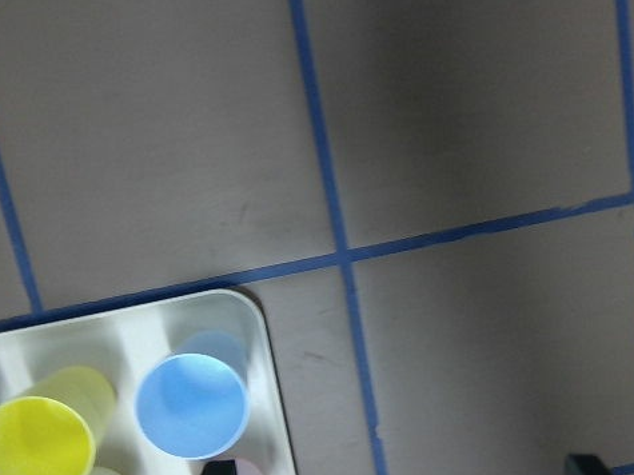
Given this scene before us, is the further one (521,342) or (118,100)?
(521,342)

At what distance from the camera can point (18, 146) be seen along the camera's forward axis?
1.541 ft

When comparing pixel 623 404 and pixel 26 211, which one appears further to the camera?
pixel 623 404

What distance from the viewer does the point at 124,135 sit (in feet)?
1.538

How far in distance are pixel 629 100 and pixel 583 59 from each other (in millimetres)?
49

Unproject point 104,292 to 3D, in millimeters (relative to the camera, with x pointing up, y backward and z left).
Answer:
(-43, -493, 163)

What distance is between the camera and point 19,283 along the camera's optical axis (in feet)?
1.610

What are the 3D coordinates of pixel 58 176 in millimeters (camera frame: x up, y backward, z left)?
(45, -474, 190)

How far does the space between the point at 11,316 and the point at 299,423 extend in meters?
0.241

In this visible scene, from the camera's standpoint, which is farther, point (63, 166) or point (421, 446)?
point (421, 446)

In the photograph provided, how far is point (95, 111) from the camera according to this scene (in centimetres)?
46.5

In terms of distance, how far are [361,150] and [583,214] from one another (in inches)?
7.26

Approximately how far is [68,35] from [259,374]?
28.7cm

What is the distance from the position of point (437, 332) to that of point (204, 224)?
8.02 inches

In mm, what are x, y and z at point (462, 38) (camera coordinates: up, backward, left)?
(146, -456, -107)

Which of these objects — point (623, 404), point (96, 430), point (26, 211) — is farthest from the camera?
point (623, 404)

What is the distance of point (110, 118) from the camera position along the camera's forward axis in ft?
1.529

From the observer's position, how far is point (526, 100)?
46.5 cm

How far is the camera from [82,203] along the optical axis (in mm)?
479

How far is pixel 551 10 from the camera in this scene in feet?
1.482

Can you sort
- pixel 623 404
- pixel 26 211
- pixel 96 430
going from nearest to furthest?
pixel 96 430
pixel 26 211
pixel 623 404

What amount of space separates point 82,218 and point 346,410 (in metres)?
0.257

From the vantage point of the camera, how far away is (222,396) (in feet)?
1.510
